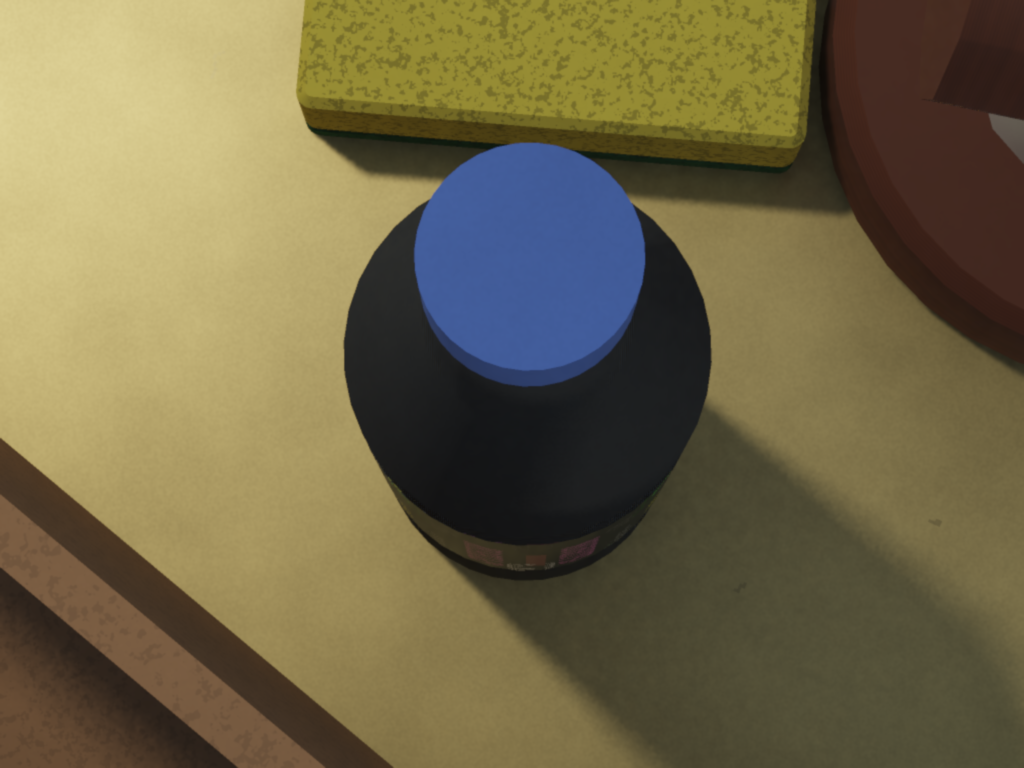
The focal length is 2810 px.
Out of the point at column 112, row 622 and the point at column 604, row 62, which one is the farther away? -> the point at column 604, row 62
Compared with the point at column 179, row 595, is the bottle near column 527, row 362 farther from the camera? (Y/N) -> N
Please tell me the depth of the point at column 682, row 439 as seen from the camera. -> 45.3 cm
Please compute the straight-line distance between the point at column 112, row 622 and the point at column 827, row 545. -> 21.3 cm
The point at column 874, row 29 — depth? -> 56.9 cm
